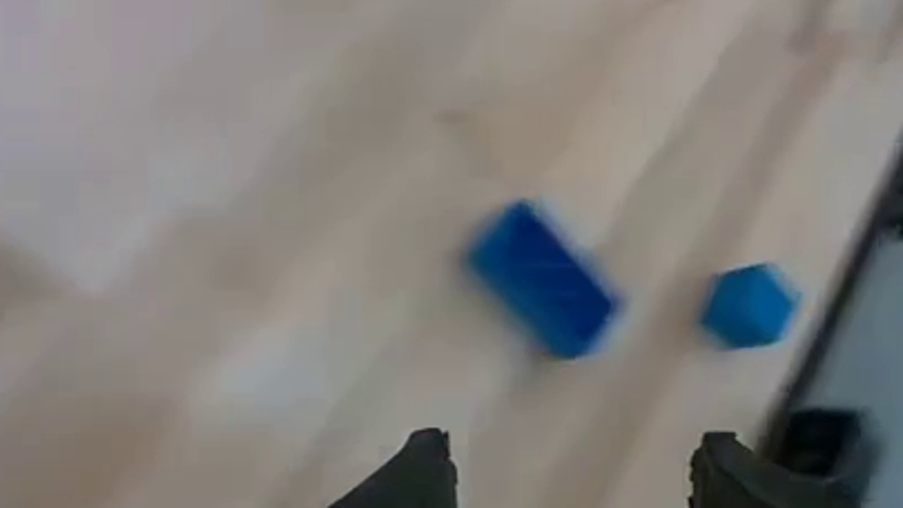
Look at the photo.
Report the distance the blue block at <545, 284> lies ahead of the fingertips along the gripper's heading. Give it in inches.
Around 7.6in to go.
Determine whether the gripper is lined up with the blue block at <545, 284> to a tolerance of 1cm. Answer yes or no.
no
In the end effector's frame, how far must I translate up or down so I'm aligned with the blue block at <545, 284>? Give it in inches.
You'd move 1.0in down.
